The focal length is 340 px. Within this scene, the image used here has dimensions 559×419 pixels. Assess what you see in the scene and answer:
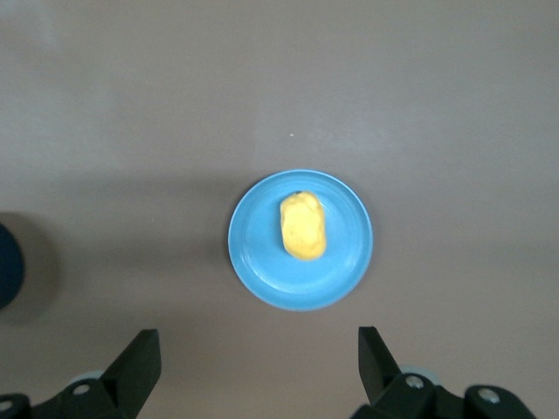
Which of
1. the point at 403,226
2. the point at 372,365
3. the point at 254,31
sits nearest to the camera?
the point at 372,365

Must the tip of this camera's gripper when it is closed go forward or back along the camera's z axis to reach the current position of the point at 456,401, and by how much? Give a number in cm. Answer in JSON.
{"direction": "back", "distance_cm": 6.2}

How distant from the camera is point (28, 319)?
0.500 meters

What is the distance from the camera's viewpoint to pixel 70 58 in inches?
17.64

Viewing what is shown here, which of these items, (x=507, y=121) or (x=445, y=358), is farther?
(x=445, y=358)

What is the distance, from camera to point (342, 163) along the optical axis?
465 mm

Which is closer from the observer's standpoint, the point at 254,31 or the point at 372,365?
the point at 372,365

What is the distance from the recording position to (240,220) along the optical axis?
0.462 m

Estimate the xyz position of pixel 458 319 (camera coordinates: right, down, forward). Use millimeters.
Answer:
(261, 161, 493)

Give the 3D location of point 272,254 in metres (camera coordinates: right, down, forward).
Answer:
(-0.014, 0.061, 0.475)

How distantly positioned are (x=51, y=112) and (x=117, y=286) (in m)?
0.260

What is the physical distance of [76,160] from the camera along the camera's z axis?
46.7 cm

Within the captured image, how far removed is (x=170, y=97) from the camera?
454mm

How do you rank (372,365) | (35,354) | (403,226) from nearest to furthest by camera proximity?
(372,365) < (403,226) < (35,354)

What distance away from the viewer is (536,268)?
1.579ft

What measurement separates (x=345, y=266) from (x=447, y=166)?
197 mm

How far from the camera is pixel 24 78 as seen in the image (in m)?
0.452

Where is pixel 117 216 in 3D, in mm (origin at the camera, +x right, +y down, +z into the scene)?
(-233, 9, 478)

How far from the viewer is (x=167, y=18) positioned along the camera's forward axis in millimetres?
439

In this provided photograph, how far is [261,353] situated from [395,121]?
38.4cm

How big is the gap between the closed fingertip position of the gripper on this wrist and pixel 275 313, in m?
0.343

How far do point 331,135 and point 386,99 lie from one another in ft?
0.285

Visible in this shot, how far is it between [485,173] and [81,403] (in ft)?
1.675

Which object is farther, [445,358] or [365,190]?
[445,358]

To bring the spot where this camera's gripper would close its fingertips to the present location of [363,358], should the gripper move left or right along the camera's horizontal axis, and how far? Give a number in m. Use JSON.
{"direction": "right", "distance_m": 0.045}

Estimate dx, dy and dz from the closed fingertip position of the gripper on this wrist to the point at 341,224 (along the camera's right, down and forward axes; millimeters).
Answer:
(94, -40, 305)

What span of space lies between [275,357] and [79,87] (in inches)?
18.55
